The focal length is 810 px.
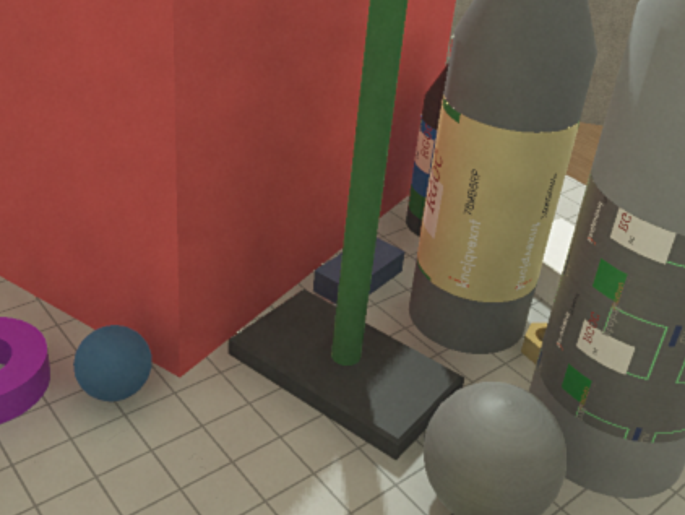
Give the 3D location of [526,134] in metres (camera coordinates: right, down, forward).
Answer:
(0.095, -0.064, 0.412)

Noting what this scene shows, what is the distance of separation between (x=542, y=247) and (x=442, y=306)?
69 mm

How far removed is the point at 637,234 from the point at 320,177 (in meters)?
0.22

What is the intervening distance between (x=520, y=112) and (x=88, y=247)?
245 mm

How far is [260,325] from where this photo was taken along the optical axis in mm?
477

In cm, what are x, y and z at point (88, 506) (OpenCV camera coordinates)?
(-11.8, 11.5, 38.3)

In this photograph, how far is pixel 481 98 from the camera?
16.14 inches

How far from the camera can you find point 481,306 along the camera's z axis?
475 millimetres

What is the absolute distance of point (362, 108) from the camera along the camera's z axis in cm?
37.0

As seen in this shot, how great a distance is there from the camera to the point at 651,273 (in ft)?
1.13

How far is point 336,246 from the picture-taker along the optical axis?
0.57 meters

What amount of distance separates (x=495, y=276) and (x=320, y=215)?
12.8 centimetres

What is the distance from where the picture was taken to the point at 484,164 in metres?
0.43

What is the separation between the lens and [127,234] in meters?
0.43
